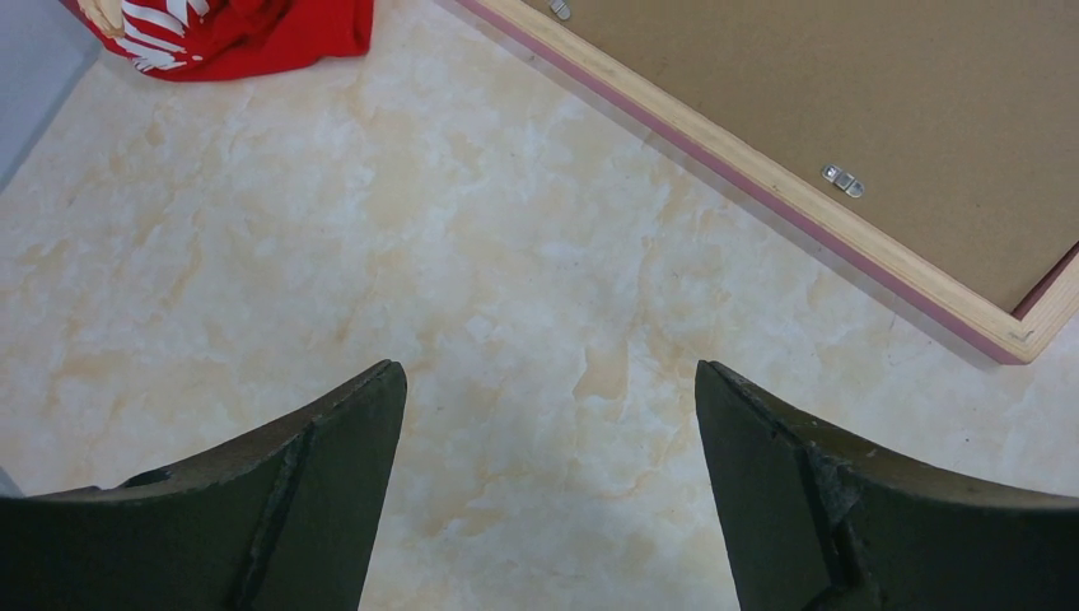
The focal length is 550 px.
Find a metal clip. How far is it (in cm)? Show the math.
Location: (837, 177)
Edges: (825, 167), (863, 193)
Apparent span = sqrt((863 - 825)^2 + (193 - 167)^2) = 46 px
Real span ≈ 2.4 cm
Depth = focal length * real span / apparent span = 550 * 2.4 / 46 = 28.7 cm
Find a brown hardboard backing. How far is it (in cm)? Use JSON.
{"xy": [911, 92], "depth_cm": 29.5}
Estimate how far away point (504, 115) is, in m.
0.345
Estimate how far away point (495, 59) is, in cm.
35.0
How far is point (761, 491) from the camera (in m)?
0.104
